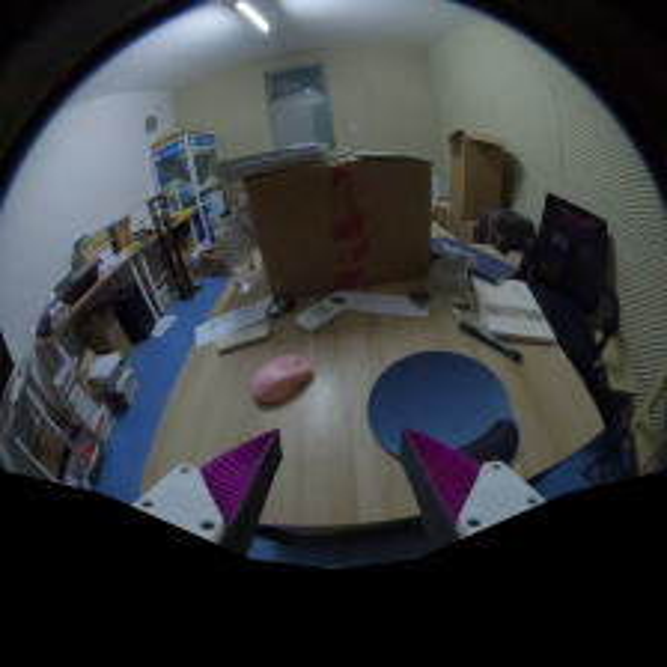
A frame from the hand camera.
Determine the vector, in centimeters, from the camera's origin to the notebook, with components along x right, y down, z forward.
(41.2, -5.7, 49.2)
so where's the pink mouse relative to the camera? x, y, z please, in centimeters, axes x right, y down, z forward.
(-7.7, 7.3, 39.8)
